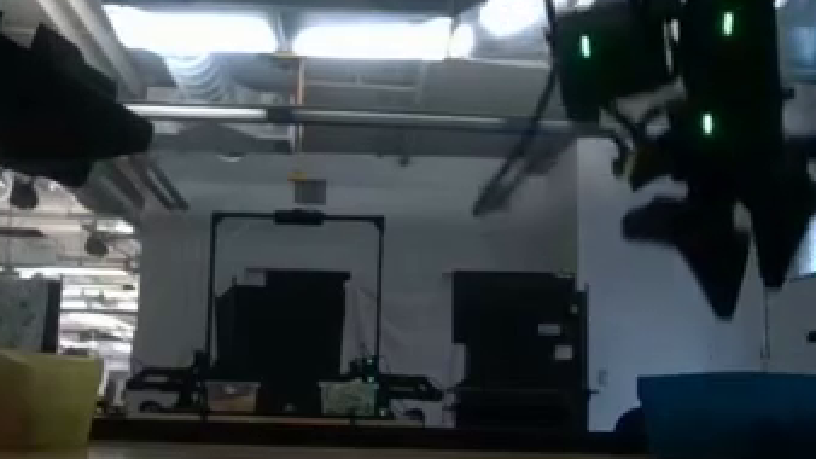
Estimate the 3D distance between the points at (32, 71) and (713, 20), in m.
0.39
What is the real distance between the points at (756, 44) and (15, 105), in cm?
41.8
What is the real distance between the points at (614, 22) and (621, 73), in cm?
3.2
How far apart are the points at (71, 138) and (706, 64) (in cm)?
37.8
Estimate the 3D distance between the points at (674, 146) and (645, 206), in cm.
6.4
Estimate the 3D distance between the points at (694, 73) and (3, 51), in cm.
40.4
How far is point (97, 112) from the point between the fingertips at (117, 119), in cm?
2.7
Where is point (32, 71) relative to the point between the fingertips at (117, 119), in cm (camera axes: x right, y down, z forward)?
-2.2, -1.1, -1.7
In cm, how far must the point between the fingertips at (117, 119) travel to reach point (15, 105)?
3.3
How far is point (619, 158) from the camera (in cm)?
54.6
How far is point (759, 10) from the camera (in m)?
0.46
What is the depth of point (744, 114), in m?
0.48
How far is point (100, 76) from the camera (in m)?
0.37
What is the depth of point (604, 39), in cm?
49.5
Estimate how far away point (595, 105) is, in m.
0.52
